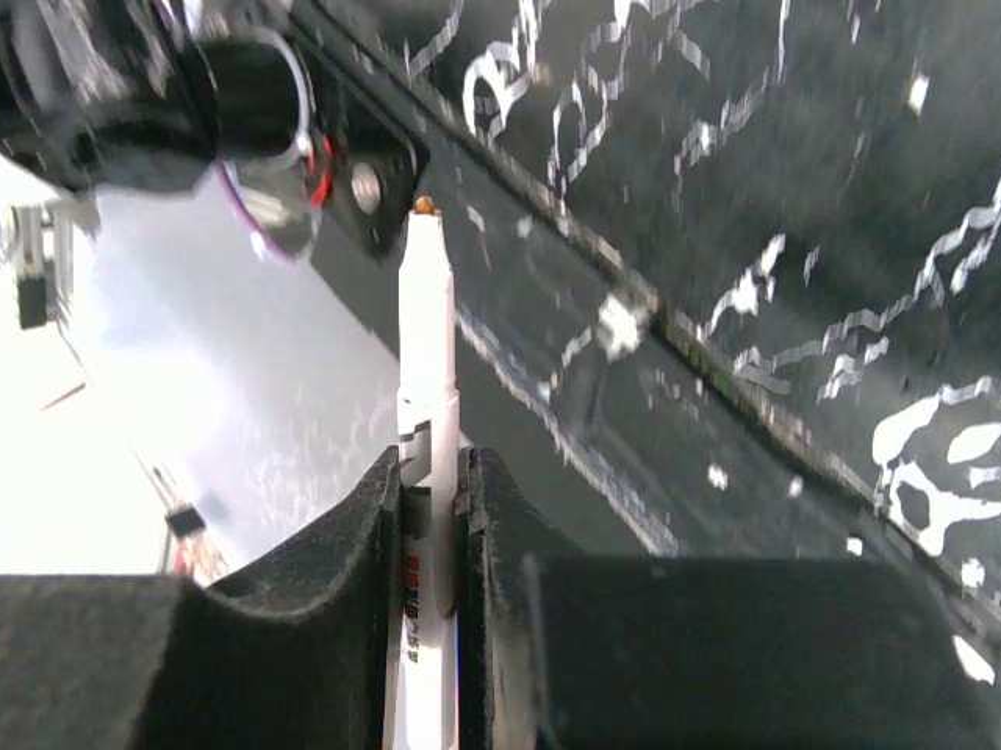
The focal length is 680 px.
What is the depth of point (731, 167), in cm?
22.1
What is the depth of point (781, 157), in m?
0.210
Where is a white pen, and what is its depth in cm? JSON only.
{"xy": [426, 397], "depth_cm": 12.6}
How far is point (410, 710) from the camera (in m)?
0.121
